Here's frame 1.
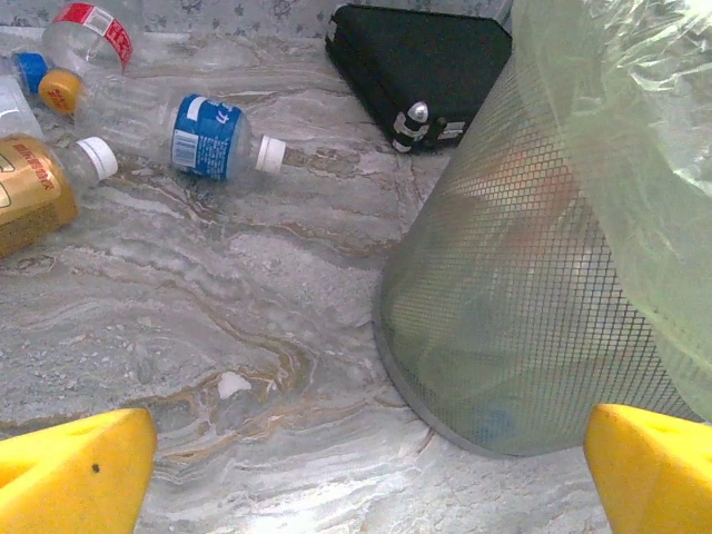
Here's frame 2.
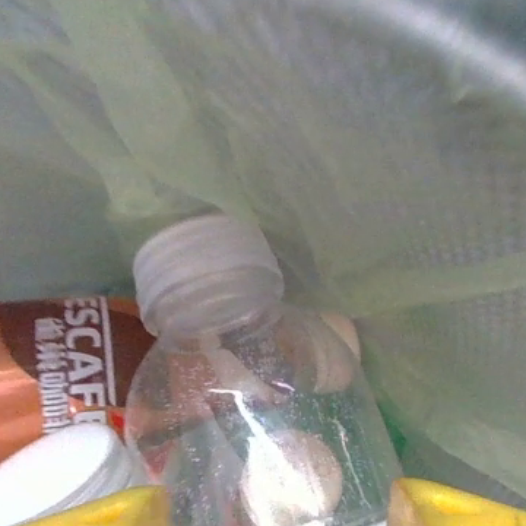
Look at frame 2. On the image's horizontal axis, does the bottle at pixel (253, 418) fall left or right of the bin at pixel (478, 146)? left
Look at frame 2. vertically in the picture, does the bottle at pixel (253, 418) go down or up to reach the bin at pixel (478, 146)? up
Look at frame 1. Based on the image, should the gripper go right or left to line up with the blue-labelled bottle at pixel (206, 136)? left
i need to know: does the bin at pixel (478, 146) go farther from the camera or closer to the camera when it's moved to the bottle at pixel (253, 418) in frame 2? farther
